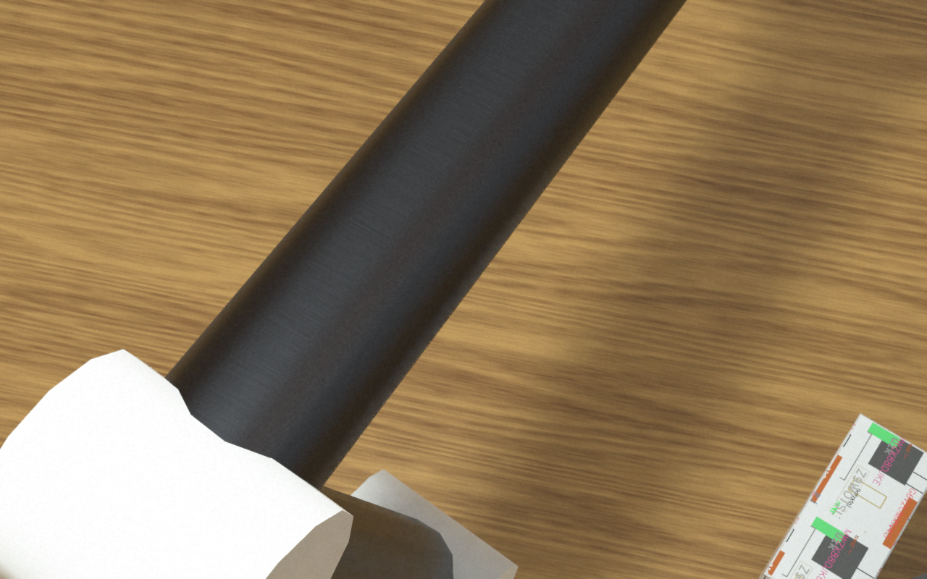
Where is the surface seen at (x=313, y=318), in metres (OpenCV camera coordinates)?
(-0.038, 0.007, 0.450)

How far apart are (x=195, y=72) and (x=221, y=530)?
686 mm

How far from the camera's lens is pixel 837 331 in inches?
39.11

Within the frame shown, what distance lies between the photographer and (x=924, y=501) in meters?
0.953

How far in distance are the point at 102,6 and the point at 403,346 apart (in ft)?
2.206

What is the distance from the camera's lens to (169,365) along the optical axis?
3.219 ft

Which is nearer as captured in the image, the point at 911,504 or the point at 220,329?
the point at 220,329

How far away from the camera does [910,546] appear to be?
0.943 m

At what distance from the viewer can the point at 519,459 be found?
3.152 feet

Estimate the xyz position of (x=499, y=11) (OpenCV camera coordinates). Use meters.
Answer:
(0.011, -0.082, 0.520)

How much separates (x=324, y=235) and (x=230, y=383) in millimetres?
52

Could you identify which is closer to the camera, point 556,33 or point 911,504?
point 556,33

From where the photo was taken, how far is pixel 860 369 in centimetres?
98.4

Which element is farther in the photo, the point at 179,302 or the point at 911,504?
the point at 179,302

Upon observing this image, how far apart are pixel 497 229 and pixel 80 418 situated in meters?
0.134

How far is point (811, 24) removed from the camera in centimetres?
107.6

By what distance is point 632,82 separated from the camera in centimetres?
105.8

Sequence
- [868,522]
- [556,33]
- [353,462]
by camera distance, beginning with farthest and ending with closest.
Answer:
[353,462] → [868,522] → [556,33]

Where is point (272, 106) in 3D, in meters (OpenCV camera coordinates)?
(-0.114, -0.109, 1.050)

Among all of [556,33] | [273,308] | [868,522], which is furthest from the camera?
[868,522]

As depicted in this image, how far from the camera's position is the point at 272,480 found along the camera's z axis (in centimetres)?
42.2

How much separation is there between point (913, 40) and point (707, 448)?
0.976 feet

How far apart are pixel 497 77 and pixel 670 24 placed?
0.595 m
